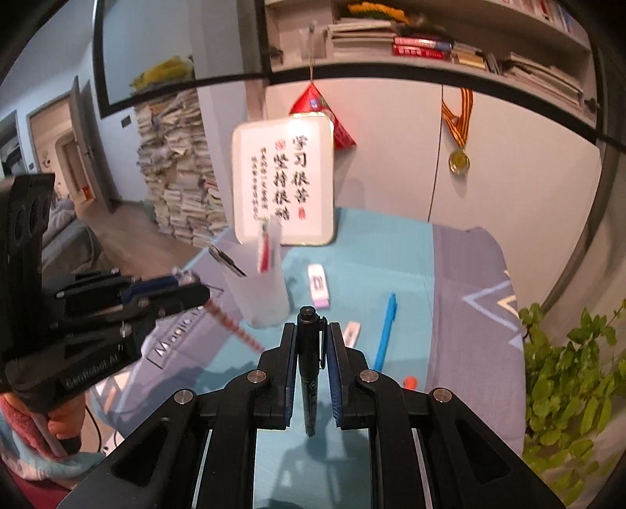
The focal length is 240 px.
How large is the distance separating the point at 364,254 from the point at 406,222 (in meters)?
0.15

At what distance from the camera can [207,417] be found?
61mm

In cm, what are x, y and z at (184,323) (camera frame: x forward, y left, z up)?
(31.9, 18.9, -8.4)

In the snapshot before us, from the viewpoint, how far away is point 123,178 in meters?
2.08

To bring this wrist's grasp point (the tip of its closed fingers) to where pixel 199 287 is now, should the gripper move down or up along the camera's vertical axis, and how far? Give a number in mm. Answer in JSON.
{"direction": "up", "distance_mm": 23}

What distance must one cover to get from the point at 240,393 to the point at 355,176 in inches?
27.38

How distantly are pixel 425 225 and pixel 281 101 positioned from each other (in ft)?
1.79

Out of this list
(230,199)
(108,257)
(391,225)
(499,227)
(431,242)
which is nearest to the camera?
(431,242)

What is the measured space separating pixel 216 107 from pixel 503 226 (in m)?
0.97

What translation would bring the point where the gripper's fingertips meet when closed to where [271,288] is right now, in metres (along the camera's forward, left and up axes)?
(0.142, 0.046, 0.013)

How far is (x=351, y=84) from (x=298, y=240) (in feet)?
1.48

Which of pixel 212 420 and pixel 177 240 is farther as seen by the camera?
pixel 177 240

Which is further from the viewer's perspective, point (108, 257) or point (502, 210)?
point (108, 257)

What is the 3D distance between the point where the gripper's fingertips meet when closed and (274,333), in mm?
188

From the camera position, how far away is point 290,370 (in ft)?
0.28

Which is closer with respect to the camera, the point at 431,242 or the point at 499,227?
the point at 431,242

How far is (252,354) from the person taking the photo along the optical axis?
0.28 metres

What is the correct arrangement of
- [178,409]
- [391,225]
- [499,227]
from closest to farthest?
[178,409], [391,225], [499,227]

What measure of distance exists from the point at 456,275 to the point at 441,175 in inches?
13.57

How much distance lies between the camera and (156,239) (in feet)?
5.09

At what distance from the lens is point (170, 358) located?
27.2cm

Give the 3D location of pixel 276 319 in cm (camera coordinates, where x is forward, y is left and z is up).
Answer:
(30.7, 4.5, -6.8)

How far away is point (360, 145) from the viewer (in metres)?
0.60

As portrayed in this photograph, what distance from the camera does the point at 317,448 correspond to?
188 millimetres

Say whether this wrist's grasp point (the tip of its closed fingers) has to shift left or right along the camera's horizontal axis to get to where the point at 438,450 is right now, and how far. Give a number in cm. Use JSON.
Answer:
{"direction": "right", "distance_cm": 3.5}

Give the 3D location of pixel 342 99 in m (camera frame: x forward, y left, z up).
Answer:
(0.530, -0.085, 0.450)

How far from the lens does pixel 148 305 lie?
11.2 centimetres
